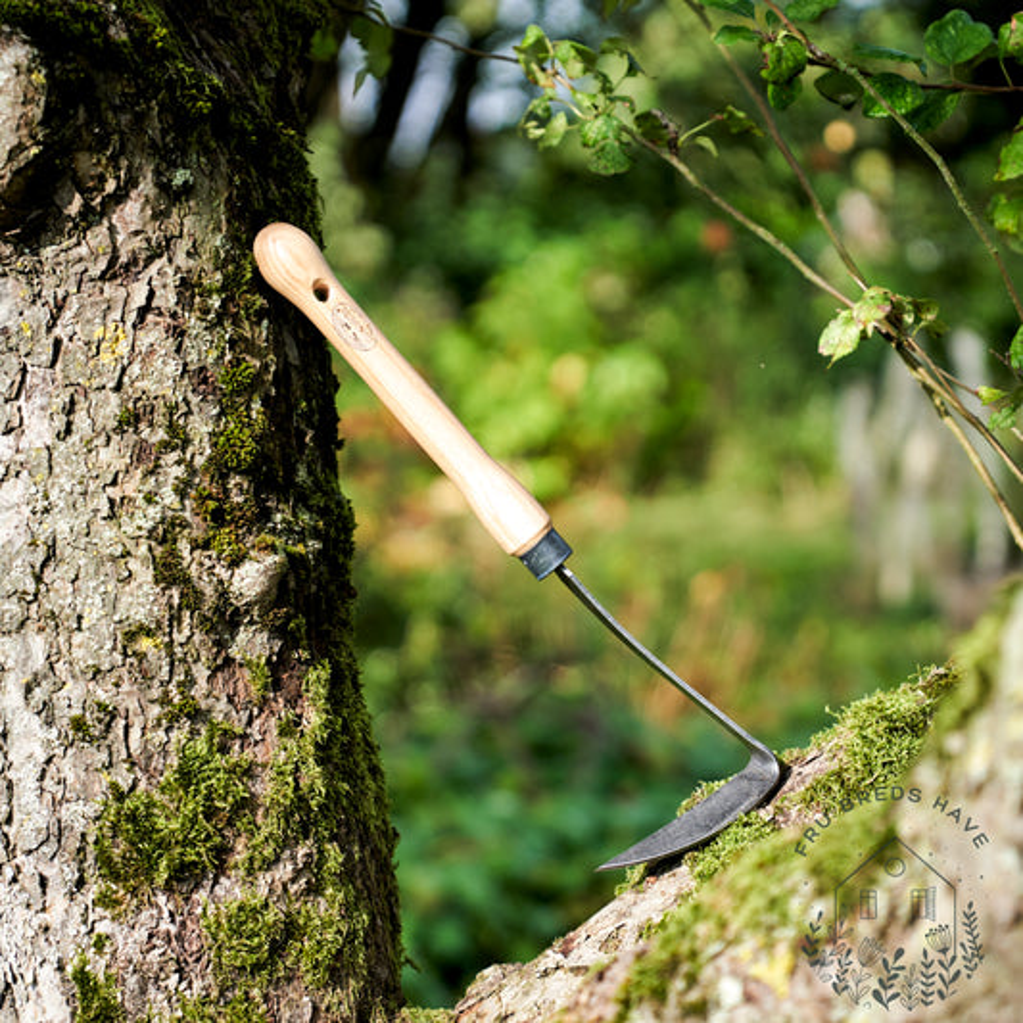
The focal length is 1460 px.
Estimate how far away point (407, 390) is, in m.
0.80
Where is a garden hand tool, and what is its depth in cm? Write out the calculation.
Location: (498, 507)
Opposite edges: (273, 225), (734, 818)
Apparent size = √((734 - 273)² + (818 - 225)²) = 751 px
Actual size ≈ 40.4 cm
Depth = focal length × actual size / apparent size = 1460 × 40.4 / 751 = 78.5 cm
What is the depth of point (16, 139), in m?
0.71
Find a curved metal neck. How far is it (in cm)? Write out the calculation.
Location: (653, 659)
Opposite edges: (555, 570), (772, 757)
Apparent size = √((772 - 555)² + (757 - 570)²) = 286 px
Actual size ≈ 15.7 cm
Depth = focal length × actual size / apparent size = 1460 × 15.7 / 286 = 80.1 cm
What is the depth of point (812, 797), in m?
0.77
